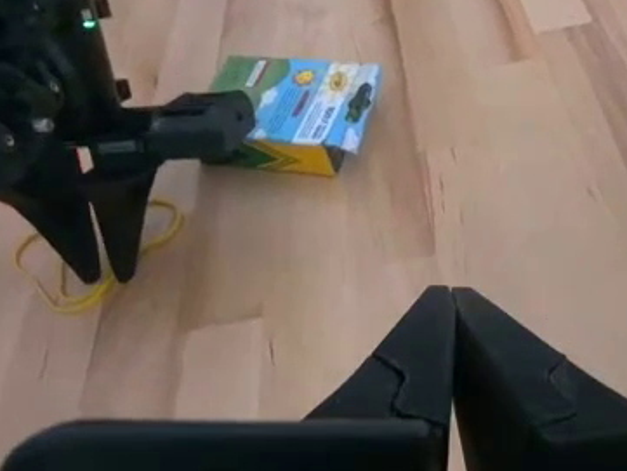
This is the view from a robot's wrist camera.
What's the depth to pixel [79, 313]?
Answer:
333 mm
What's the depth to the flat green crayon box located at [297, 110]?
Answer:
342 mm
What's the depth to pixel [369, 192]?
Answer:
324 mm
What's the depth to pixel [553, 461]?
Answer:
51 mm
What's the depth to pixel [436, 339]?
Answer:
80 mm
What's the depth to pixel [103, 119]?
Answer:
291 mm
